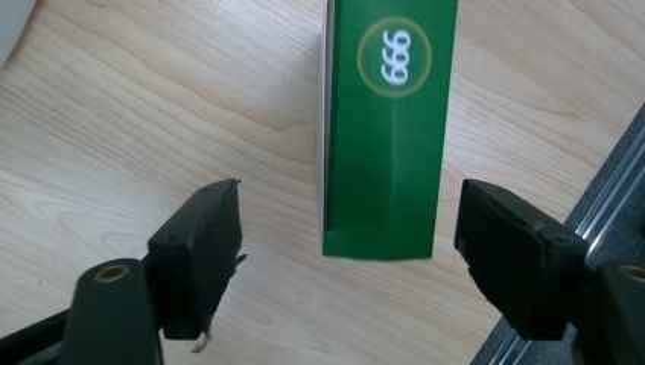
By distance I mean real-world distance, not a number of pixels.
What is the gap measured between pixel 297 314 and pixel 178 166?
0.421 ft

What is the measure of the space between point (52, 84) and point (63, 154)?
0.042 meters

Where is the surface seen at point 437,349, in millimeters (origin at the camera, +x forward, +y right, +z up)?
(244, 86, -124)

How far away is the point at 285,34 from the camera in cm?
20.2

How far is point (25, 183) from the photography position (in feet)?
0.671

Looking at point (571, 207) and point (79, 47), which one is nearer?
point (79, 47)

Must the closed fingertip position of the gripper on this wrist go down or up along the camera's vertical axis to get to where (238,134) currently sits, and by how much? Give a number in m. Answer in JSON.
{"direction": "up", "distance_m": 0.037}

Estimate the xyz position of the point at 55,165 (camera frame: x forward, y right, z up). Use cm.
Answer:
(20.4, -16.6, 1.1)

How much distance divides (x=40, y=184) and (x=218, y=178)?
110 mm

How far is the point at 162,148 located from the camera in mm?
207

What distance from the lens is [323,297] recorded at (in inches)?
9.10

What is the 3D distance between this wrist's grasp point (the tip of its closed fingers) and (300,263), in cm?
12.6

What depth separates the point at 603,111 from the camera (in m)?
0.226

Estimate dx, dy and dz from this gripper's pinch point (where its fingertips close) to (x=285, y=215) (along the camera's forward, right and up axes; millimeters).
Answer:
(108, -33, -15)

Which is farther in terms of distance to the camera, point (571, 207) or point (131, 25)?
point (571, 207)

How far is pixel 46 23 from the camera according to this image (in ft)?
0.629

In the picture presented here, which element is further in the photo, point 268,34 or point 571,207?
point 571,207

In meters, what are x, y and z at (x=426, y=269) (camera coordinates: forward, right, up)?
(0.234, 0.074, -0.062)

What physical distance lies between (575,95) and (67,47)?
32.5 centimetres

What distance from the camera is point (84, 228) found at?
0.212m

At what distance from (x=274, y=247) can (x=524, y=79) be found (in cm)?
20.0

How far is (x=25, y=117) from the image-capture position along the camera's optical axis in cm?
19.9

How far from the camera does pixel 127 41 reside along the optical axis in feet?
0.644

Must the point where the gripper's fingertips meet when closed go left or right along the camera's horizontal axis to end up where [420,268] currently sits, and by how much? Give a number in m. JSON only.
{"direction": "right", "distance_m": 0.061}

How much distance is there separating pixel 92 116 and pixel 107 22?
57 mm
